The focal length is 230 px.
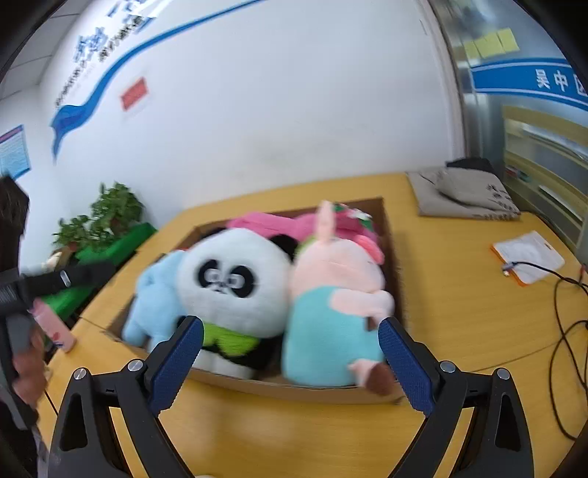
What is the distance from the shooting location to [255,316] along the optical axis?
0.725 ft

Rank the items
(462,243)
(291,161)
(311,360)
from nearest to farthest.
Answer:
(311,360)
(462,243)
(291,161)

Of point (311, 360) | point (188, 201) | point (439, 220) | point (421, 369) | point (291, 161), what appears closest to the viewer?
point (421, 369)

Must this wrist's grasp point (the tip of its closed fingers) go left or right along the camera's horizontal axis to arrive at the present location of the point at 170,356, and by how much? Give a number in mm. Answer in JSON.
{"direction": "left", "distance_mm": 48}

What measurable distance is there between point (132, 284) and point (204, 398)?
1.618 feet

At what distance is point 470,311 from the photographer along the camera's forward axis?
0.23m

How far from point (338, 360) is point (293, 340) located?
0.05 m

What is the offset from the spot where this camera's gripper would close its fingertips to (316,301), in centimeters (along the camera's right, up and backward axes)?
(1.9, -0.5, -6.3)

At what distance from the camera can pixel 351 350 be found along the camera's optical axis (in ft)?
0.53

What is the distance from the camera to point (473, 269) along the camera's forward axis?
292 mm

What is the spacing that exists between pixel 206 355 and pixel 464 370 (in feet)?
0.99

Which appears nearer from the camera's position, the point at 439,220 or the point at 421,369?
the point at 421,369

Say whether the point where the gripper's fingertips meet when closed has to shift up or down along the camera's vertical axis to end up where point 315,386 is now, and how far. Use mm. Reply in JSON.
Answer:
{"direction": "down", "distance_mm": 77}

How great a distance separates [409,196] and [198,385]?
658 mm

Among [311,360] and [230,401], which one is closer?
[311,360]

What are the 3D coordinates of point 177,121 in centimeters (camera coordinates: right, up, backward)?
(-51.8, 59.3, -79.8)

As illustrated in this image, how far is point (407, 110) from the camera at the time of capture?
0.62 m

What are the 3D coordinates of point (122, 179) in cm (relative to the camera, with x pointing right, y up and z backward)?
(-103.0, 45.0, -102.7)

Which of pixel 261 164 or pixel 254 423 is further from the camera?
pixel 261 164

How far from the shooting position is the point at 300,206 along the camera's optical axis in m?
0.68

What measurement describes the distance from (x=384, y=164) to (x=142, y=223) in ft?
4.50

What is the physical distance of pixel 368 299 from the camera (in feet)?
0.60

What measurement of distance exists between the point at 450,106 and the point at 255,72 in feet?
2.43

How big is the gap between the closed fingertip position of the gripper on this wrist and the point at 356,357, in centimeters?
7.1

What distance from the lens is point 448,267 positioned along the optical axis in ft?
1.04

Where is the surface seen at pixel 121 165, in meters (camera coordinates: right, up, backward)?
(-1.007, 0.519, -0.971)

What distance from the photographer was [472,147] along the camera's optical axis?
23.52 inches
